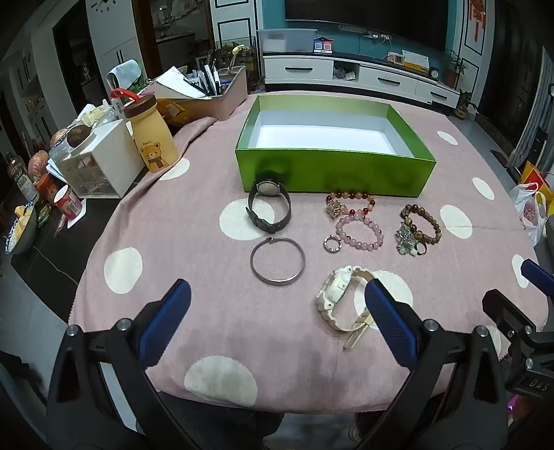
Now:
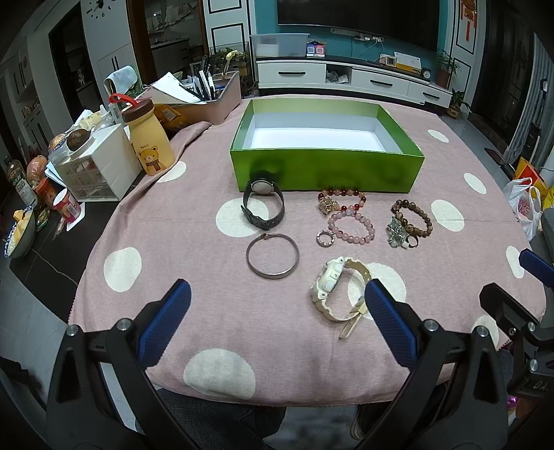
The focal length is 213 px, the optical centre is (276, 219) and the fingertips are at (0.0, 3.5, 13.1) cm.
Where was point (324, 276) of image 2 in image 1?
[332, 286]
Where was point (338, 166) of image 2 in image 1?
[347, 168]
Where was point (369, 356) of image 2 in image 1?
[372, 367]
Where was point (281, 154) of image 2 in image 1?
[288, 154]
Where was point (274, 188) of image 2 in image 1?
[280, 189]
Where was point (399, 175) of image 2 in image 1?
[409, 179]
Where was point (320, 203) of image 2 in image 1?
[328, 206]
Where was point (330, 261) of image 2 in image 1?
[338, 270]
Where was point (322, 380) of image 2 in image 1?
[324, 390]
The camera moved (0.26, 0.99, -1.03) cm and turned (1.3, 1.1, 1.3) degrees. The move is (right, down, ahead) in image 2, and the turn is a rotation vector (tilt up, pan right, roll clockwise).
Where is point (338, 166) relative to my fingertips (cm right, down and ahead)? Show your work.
In image 1: (347, 168)
Lens distortion: small
With the camera's turn undone = (347, 168) rotated by (-1.3, -1.1, -1.3) degrees = (341, 172)
Shift in y = 172 - 166 = 6 px, too small to triangulate
Depth by eye: about 26.7 cm
Right of the camera: about 8.1 cm
Down from the camera: about -7.0 cm
Offset = (right, down, depth) - fingertips = (8.1, -7.0, 26.7) - (0.0, 3.5, 13.1) = (8.1, -10.5, 13.6) cm
Is that point where the fingertips would close? no
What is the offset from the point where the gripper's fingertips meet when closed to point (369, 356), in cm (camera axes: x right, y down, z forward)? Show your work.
In image 1: (372, 367)
Lens distortion: too large to triangulate
Depth by eye: about 16.3 cm
Right of the camera: about 9.1 cm
Down from the camera: about 13.5 cm
Offset = (right, down, depth) - fingertips = (9.1, 13.5, 16.3) - (0.0, 3.5, 13.1) = (9.1, 10.0, 3.2) cm
Is that point where the fingertips would close? no
